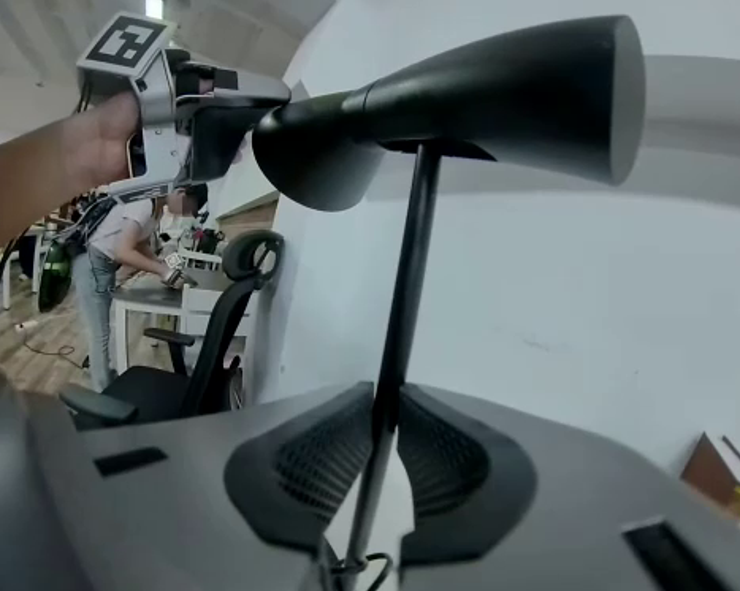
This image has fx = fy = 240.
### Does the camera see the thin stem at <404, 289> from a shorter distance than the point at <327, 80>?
yes

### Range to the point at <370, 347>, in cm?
about 67.5 cm

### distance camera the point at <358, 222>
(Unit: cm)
about 75.8 cm

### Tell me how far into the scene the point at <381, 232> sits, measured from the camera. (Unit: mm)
about 686 mm

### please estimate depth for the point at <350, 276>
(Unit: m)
about 0.770 m

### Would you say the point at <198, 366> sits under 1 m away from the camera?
yes

